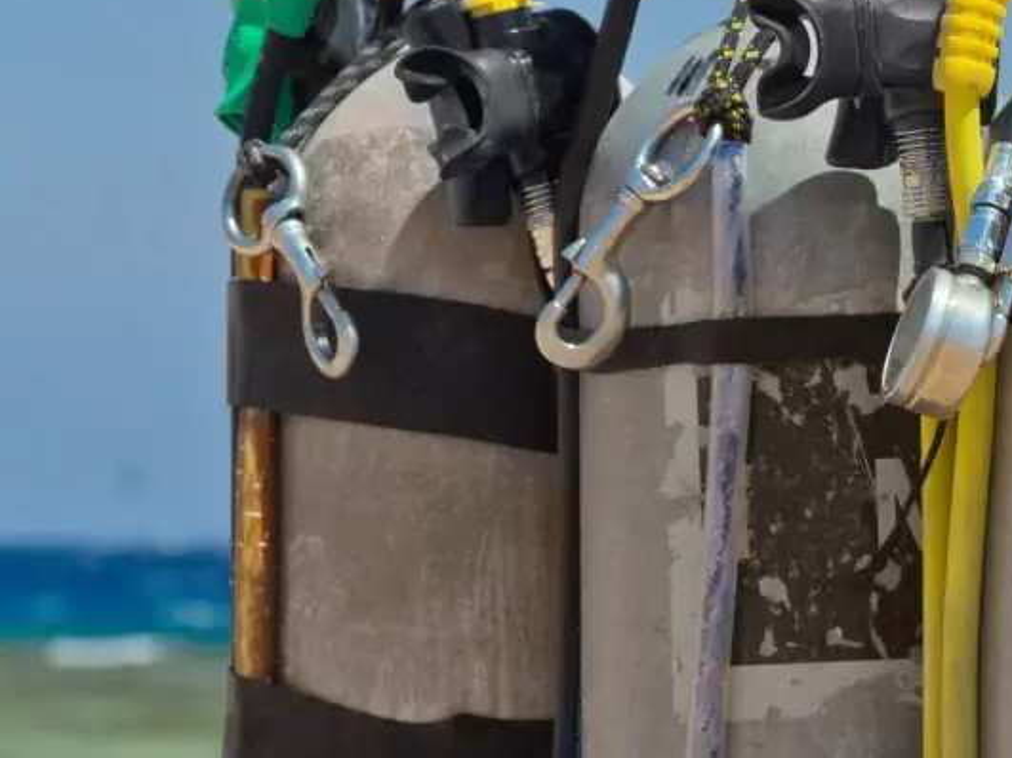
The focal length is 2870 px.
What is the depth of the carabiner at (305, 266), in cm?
310.7
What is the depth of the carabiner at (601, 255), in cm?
278.3
